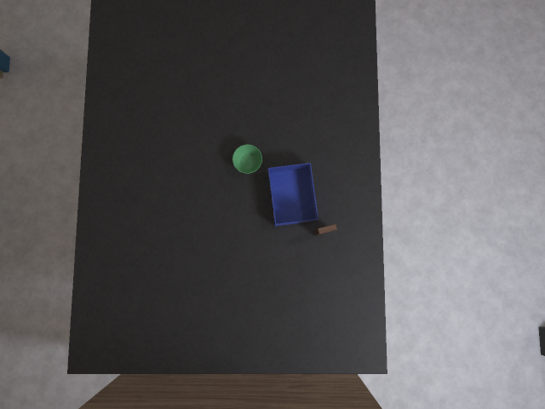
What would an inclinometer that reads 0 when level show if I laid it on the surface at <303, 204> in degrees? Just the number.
0

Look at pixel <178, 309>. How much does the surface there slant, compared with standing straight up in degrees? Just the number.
90

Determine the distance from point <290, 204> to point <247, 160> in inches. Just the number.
7.0

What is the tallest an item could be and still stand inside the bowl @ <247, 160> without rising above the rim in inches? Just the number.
1.3

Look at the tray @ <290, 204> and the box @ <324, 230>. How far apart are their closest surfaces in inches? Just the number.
0.9

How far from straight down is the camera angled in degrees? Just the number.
7

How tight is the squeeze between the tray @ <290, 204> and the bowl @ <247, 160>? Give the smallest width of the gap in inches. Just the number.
0.9

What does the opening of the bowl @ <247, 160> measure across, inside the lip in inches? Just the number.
3.1

